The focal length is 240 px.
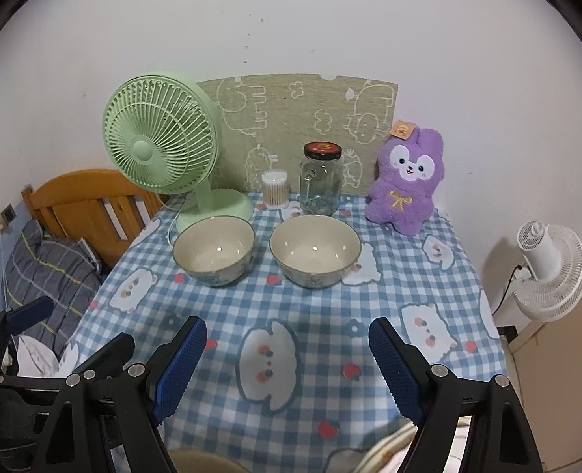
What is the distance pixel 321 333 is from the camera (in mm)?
300

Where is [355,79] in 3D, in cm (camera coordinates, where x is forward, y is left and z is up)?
(39.4, -12.5, 31.2)

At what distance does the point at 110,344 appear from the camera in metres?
0.098

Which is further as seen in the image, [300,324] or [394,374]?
[300,324]

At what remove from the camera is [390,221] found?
0.459 metres

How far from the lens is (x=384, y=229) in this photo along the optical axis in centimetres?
45.8

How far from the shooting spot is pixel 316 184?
45.0cm

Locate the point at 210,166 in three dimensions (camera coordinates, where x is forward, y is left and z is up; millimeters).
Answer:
(347, 122, 109)

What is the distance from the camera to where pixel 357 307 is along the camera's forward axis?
33.1cm

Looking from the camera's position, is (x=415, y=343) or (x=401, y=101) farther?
(x=401, y=101)

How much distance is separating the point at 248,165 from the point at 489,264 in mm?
817

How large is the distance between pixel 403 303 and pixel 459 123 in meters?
0.412

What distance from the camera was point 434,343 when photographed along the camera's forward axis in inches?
10.70

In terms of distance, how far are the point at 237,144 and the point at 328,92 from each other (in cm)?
22.8

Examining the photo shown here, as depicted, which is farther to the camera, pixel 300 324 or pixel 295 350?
pixel 300 324

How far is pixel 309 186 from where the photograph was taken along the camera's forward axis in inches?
17.89

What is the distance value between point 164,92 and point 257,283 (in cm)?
31.4

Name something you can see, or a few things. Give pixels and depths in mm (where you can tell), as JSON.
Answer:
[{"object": "green desk fan", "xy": [163, 139], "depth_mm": 284}, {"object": "cream plate", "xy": [376, 466]}, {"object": "brown dish", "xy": [214, 472]}, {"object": "white floor fan", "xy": [549, 269]}]
